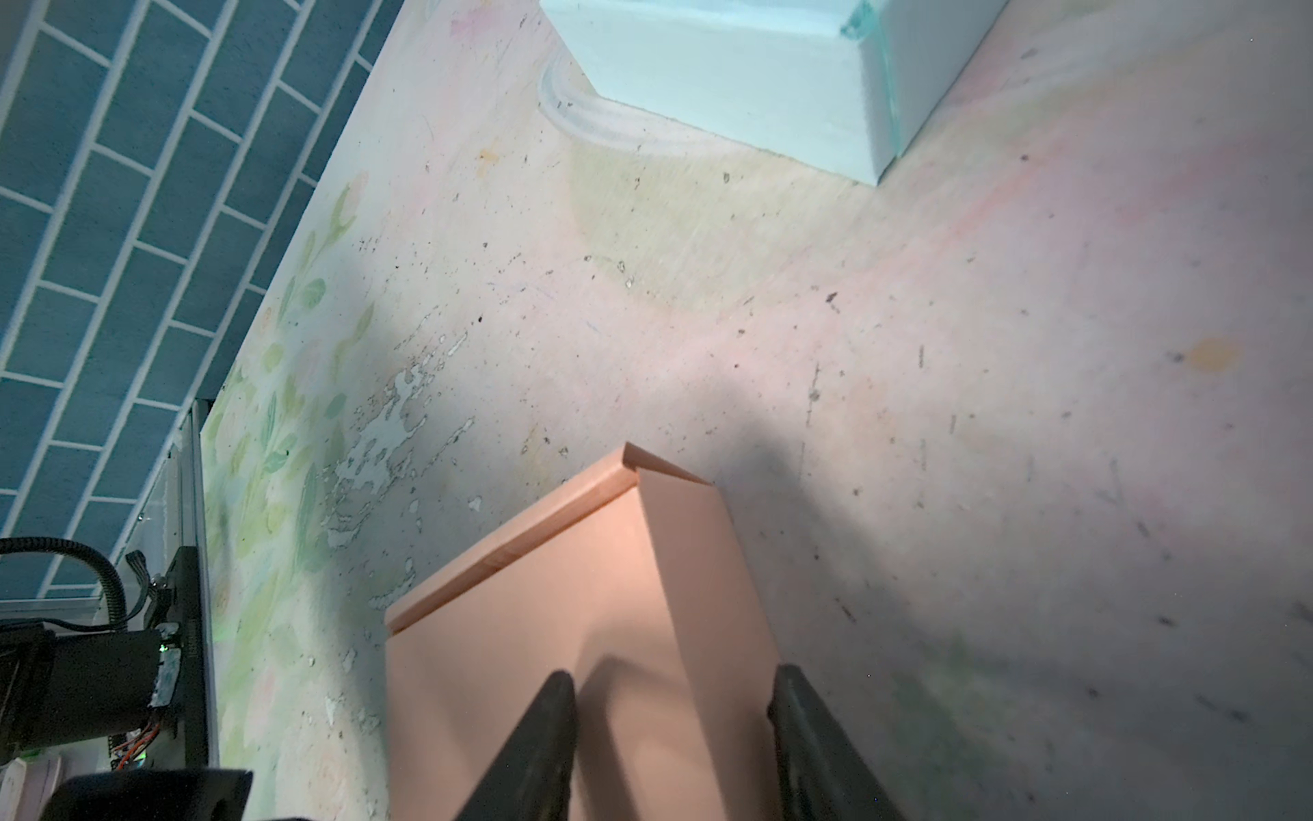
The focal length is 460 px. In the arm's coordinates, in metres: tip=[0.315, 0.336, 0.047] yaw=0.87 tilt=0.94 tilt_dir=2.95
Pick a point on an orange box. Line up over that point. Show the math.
Orange box: pixel (604, 588)
Spot straight below the gripper: (662, 694)
Error right in the image: about -0.007 m
Error up in the image: about 0.019 m
Image right, in the arm's axes = (cos(yaw), sin(yaw)) = (cos(0.87), sin(0.87)) = (0.645, 0.764)
Image up, in the arm's axes = (-sin(yaw), cos(yaw)) = (-0.764, 0.645)
Move = error right * image right + error up * image up = -0.007 * (0.645, 0.764) + 0.019 * (-0.764, 0.645) = (-0.019, 0.007) m
Goal = tip + move = (0.315, 0.336) + (-0.019, 0.007) = (0.296, 0.343) m
Length of the move = sqrt((-0.019)^2 + 0.007^2) = 0.02025 m
Lined up before the move (within 0.02 m)? 0.02025 >= 0.02, so no
